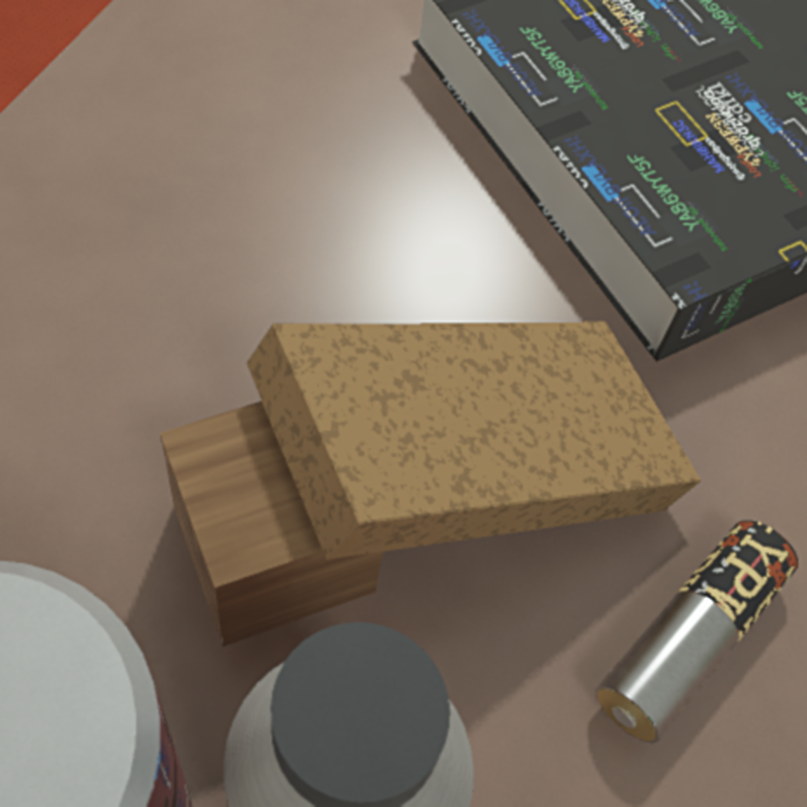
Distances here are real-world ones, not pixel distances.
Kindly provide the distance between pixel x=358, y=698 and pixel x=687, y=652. 15.7 centimetres
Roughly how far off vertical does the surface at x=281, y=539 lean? 90°
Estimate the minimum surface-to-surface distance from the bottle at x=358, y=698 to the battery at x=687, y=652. 5.9 centimetres
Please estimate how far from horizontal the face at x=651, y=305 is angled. 90°
